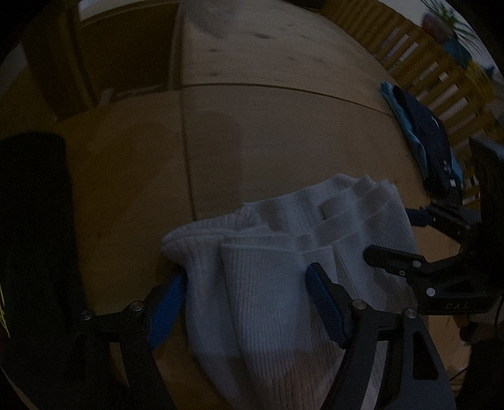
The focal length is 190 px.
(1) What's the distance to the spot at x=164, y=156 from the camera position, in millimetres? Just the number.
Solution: 141
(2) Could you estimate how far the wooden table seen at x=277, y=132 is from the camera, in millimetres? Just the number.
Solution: 179
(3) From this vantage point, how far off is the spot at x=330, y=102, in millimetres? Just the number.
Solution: 224
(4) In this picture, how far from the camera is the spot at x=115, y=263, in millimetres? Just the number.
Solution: 110
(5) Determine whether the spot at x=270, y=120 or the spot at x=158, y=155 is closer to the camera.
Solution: spot at x=158, y=155
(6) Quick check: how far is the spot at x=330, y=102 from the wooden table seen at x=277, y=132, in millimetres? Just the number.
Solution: 122
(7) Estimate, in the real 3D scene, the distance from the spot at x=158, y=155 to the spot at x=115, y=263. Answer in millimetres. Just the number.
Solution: 90
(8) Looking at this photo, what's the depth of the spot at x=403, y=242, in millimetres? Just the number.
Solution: 130
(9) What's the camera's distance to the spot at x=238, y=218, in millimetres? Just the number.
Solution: 130
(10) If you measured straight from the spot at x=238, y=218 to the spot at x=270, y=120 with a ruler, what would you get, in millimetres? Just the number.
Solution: 115
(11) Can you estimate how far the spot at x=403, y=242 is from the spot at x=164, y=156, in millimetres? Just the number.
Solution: 217
